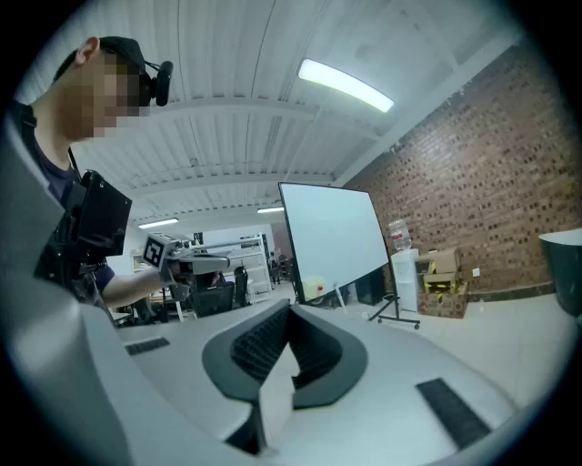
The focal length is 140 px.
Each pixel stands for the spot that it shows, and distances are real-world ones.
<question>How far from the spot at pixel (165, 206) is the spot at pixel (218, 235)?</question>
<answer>5.5 feet</answer>
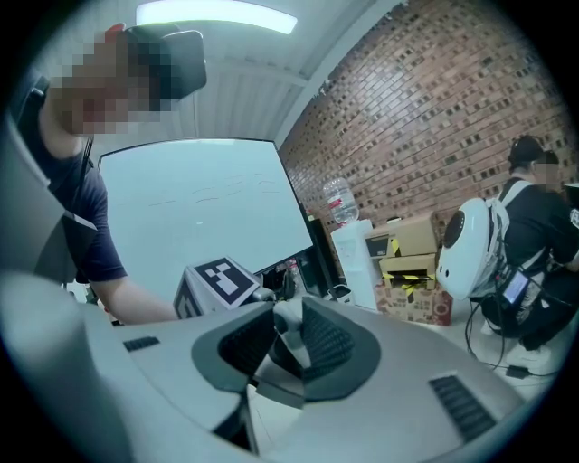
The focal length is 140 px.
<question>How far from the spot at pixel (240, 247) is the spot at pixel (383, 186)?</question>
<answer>4.2 feet</answer>
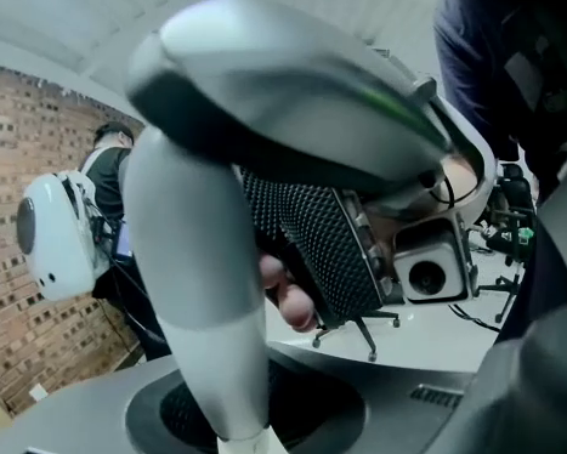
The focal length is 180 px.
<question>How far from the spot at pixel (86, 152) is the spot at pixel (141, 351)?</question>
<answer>6.1 feet</answer>
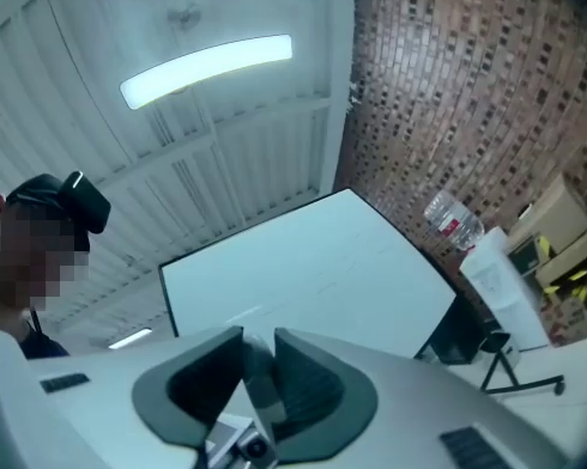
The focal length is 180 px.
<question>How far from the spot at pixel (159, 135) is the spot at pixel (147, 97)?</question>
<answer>1.9 feet</answer>
